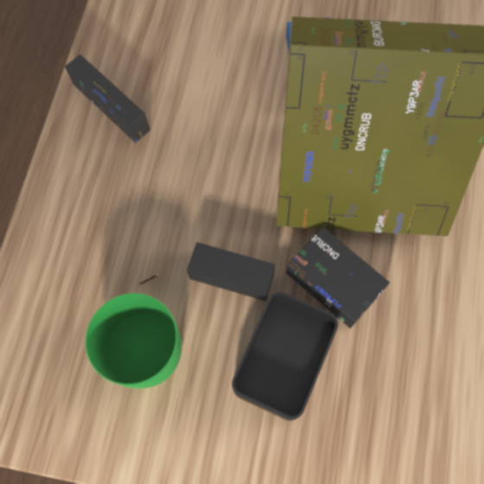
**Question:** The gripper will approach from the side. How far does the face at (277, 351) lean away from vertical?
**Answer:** 90°

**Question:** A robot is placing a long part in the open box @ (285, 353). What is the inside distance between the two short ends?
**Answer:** 9.6 cm

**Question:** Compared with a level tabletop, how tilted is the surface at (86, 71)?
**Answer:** 0°

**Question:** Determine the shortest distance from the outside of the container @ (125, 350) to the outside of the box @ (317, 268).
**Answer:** 11.6 cm

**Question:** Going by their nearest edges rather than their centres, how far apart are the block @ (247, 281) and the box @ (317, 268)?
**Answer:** 1.1 cm

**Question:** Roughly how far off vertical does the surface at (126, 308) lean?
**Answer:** 4°

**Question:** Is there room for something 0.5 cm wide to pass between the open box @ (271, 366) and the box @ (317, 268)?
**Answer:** yes

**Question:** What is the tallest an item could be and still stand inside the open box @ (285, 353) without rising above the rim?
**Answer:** 2.9 cm

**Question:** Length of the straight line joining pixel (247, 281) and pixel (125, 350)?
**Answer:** 13.2 cm

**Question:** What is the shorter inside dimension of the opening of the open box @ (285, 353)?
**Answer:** 6.3 cm

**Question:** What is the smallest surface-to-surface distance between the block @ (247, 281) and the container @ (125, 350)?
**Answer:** 4.2 cm

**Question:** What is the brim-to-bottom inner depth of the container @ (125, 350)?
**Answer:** 6.0 cm

